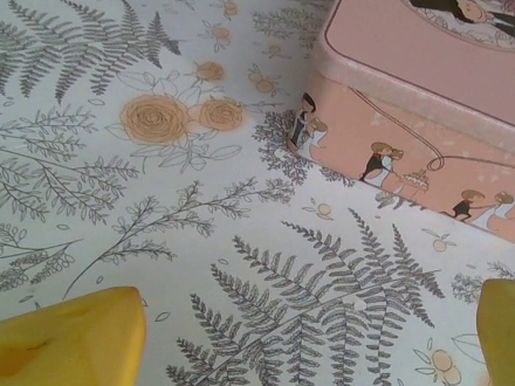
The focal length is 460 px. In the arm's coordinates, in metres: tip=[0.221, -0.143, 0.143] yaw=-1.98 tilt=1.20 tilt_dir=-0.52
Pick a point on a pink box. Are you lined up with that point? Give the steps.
Pink box: pixel (474, 82)
Spot straight below the gripper: below the image
Offset right in the image ≈ 0.104 m
Offset up in the image ≈ 0.147 m
Image right, in the arm's axes = (cos(yaw), sin(yaw)) = (cos(-1.98), sin(-1.98)) = (-0.398, -0.917)
Image up, in the arm's axes = (-sin(yaw), cos(yaw)) = (0.917, -0.398)
Move = offset right * image right + offset up * image up = 0.104 * (-0.398, -0.917) + 0.147 * (0.917, -0.398) = (0.093, -0.154) m
New position = tip + move = (0.221, -0.143) + (0.093, -0.154) = (0.314, -0.297) m
Distance to move = sqrt(0.093^2 + (-0.154)^2) = 0.180 m
Lined up (within 0.02 m)? 0.180 >= 0.02, so no
